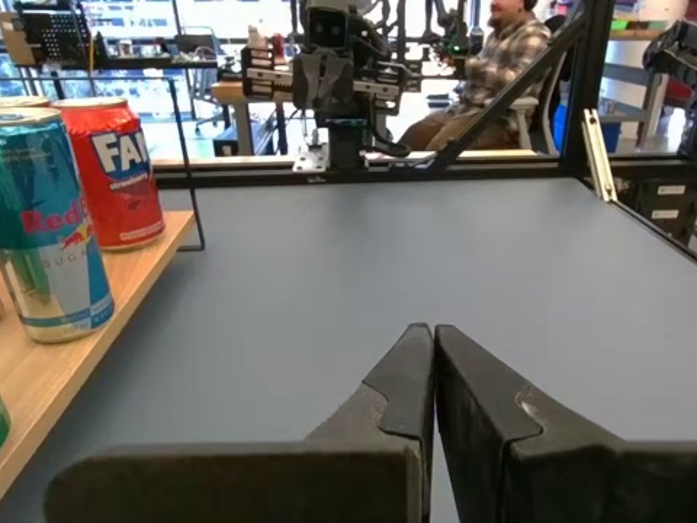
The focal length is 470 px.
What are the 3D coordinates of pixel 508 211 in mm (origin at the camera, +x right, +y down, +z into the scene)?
(218, -68, 623)

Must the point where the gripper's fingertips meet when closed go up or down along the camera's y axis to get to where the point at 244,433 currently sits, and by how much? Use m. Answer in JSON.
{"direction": "down", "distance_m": 0.084}

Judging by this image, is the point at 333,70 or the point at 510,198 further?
the point at 510,198

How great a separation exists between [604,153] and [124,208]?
25.06 inches

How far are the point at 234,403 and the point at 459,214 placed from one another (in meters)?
0.406

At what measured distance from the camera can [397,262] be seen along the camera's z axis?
49.9 centimetres

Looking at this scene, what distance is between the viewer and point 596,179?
0.667 m

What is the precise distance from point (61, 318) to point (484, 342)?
0.295m

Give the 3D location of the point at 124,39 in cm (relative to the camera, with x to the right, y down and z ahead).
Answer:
(-144.4, -143.4, 317.2)

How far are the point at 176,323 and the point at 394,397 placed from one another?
36.7cm

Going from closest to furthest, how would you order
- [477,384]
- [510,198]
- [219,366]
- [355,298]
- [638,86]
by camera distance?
1. [477,384]
2. [219,366]
3. [355,298]
4. [510,198]
5. [638,86]

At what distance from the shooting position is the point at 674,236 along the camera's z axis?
2.522 ft

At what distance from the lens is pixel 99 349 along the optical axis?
12.47 inches

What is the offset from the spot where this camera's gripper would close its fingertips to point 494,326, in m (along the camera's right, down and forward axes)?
(0.104, 0.034, 0.279)

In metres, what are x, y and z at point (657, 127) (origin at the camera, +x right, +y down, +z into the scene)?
(2.249, -0.981, 3.231)

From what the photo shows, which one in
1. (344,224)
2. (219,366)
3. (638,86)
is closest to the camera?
(219,366)

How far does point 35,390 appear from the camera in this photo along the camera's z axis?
0.267 metres

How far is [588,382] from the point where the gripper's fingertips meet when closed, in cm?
26.9

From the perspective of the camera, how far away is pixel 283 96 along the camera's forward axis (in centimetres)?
56.6

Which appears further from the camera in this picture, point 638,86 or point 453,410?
point 638,86

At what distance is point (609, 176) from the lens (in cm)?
65.8

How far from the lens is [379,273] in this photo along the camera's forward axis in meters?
0.476

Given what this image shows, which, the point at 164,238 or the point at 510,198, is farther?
the point at 510,198

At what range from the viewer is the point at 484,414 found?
0.213ft

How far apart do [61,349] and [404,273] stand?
0.293 m

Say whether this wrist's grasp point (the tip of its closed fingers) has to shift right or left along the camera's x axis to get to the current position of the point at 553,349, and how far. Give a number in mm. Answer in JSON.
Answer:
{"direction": "right", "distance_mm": 142}

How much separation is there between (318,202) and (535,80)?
14.25 inches
